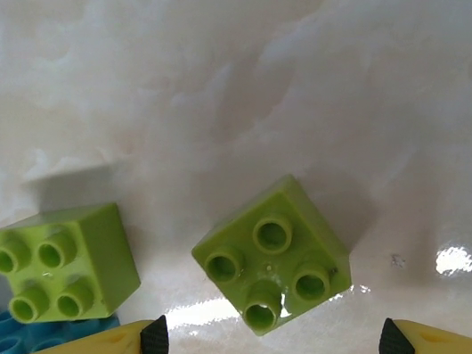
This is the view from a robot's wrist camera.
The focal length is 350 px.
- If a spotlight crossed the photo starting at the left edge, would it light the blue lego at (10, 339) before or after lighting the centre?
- before
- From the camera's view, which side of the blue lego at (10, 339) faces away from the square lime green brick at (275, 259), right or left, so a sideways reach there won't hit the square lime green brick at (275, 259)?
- left
